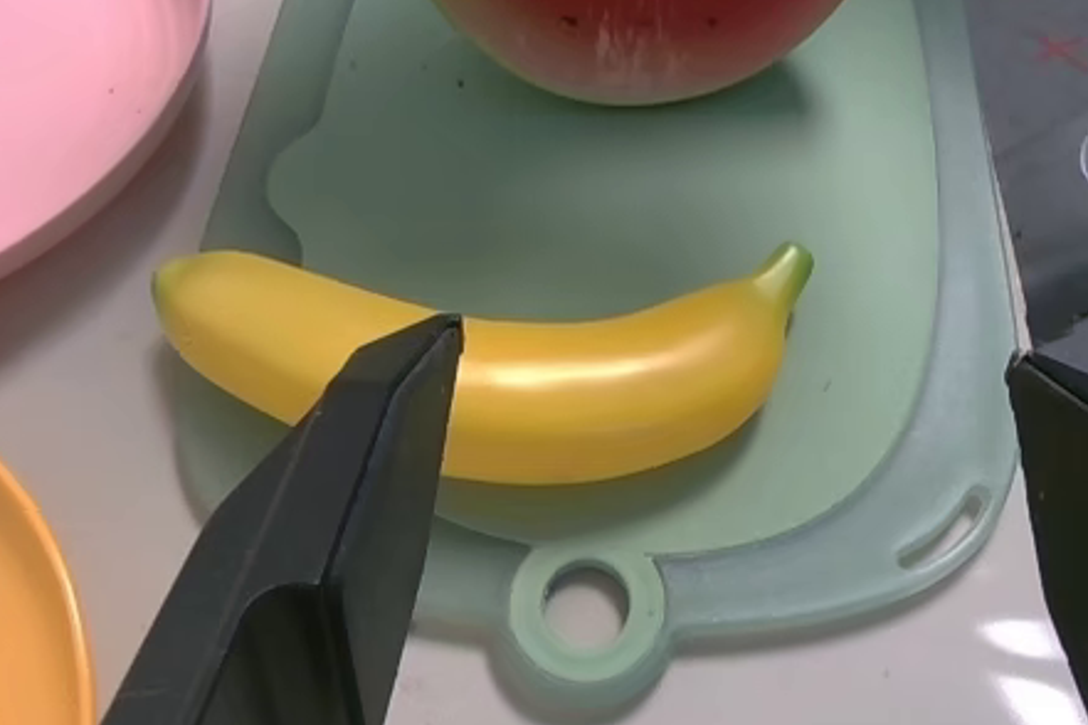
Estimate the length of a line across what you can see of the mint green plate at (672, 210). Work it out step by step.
Physical size ~ 19.1 cm
Opposite edges: (326, 272), (986, 154)
Size in the image = sqrt((986 - 326)**2 + (272 - 154)**2) = 670 px
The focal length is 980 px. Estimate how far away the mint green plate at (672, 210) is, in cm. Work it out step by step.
Distance from the camera = focal length * physical size / size in the image = 980 * 19.1 / 670 = 27.9 cm
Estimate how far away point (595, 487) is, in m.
0.230
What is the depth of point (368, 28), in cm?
30.2
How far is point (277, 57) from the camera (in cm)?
29.6
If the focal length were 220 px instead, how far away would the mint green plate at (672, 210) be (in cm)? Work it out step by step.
Distance from the camera = focal length * physical size / size in the image = 220 * 19.1 / 670 = 6.3 cm
